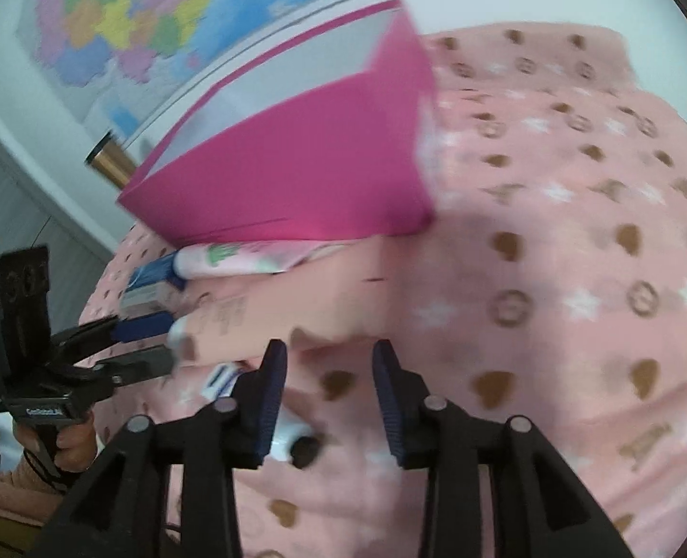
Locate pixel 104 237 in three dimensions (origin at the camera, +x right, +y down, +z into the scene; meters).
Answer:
(-1.235, -0.213, 1.145)

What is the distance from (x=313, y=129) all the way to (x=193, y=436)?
130 millimetres

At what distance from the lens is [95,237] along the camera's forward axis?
1.104 metres

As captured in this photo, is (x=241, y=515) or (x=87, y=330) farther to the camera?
(x=87, y=330)

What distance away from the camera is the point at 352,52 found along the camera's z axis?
271 mm

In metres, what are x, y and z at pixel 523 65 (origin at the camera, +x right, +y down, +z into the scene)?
(0.206, -0.236, 0.217)

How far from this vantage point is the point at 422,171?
0.148 m

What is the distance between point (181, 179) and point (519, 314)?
22.5 cm

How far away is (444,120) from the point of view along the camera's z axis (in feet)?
0.754

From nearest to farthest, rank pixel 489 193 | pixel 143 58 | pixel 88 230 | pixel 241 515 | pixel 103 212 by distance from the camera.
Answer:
pixel 241 515
pixel 489 193
pixel 143 58
pixel 103 212
pixel 88 230

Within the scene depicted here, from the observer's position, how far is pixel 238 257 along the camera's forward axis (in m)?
0.198

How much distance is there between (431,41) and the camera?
0.239m

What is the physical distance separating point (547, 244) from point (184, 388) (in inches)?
10.36

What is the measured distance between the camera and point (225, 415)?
69 millimetres

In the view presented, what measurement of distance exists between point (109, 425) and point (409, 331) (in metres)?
0.314

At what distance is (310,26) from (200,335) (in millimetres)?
380

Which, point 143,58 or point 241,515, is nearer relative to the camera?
point 241,515

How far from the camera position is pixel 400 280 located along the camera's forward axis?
6.49 inches

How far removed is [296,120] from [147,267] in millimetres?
270

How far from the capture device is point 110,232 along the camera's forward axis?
1135mm

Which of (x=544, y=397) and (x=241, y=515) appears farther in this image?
(x=241, y=515)

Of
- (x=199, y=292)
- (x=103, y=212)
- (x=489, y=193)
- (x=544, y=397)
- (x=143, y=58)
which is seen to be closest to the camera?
(x=544, y=397)

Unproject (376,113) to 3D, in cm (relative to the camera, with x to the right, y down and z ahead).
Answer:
(1.5, -6.9, 11.0)
